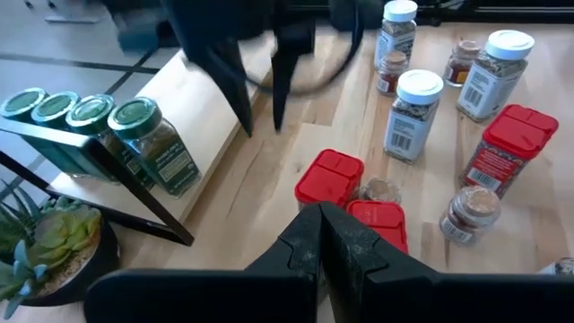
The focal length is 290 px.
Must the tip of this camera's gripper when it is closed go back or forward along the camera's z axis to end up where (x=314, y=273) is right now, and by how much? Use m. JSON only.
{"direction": "back", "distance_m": 0.052}

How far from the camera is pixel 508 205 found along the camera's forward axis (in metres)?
0.319

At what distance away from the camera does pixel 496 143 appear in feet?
0.912

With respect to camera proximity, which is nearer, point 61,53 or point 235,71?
point 235,71

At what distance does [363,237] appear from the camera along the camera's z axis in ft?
0.241

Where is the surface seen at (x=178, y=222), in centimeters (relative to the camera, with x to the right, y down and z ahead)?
(-11.7, 6.2, 30.4)

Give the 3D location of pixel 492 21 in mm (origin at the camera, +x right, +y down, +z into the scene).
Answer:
(392, -274, 553)

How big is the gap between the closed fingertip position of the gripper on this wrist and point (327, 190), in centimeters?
15.7

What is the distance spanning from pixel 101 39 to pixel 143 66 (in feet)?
2.944

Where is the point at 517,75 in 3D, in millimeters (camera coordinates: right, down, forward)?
(279, -107, 349)

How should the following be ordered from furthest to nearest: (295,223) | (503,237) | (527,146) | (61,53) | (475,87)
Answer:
(61,53) > (475,87) > (503,237) > (527,146) > (295,223)

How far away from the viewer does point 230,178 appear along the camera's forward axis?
0.393 meters

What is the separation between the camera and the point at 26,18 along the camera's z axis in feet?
11.455

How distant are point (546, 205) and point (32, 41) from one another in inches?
169.25

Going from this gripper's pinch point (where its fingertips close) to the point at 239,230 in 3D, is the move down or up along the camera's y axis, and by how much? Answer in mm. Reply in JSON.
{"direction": "down", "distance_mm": 59}

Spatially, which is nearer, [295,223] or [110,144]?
[295,223]

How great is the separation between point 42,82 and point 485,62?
3.262 m

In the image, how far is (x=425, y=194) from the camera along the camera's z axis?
1.119 ft

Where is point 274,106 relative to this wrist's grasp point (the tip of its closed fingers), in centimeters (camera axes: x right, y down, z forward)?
(-2.1, -6.6, 12.5)

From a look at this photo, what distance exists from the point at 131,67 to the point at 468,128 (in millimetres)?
2732

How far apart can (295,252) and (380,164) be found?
332mm

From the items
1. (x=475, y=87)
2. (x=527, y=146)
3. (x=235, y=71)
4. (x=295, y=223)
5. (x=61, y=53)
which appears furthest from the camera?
(x=61, y=53)

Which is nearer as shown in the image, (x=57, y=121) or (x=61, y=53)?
(x=57, y=121)

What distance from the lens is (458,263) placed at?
289mm

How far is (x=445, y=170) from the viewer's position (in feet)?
1.173

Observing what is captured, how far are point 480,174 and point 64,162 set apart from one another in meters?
0.463

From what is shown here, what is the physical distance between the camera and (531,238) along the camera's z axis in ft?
0.967
